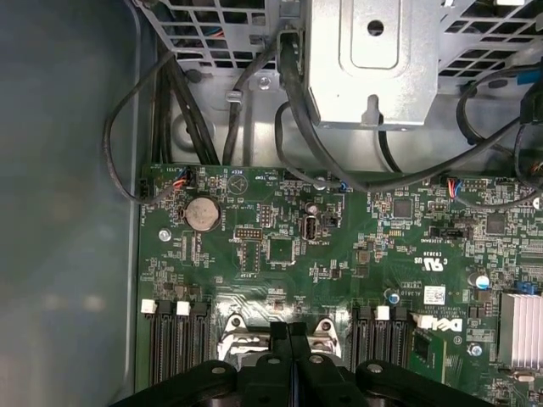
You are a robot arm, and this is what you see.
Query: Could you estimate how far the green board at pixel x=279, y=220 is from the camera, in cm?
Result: Roughly 20.8 cm from the viewpoint.
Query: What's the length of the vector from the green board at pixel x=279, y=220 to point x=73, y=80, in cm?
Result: It's about 12.7 cm.
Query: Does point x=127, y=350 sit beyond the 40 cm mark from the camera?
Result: no
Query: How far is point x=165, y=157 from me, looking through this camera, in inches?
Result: Maybe 8.7 in.
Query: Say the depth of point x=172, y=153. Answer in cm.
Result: 22.5 cm or so.
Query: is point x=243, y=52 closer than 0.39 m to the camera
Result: yes
